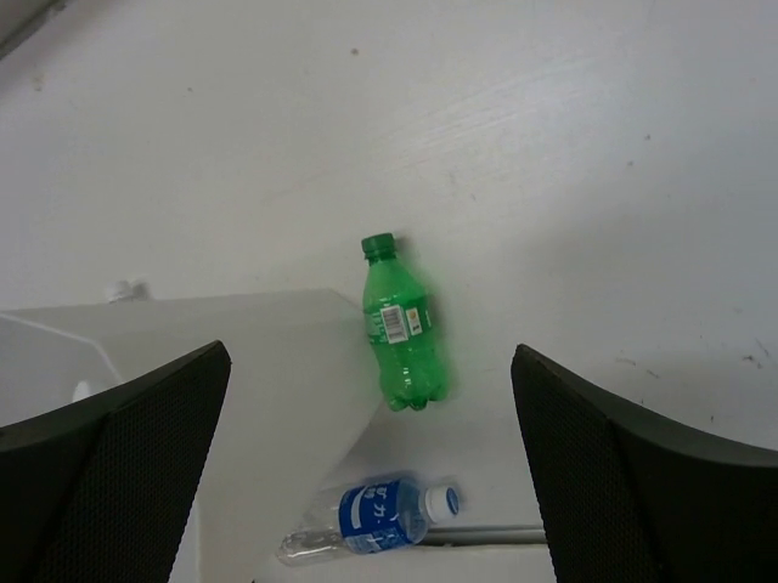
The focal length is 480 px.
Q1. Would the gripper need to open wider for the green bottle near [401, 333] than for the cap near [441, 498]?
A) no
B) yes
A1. B)

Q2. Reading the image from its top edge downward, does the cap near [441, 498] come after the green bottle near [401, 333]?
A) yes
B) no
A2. A)

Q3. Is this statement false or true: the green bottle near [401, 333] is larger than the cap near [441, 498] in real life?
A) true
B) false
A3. A)

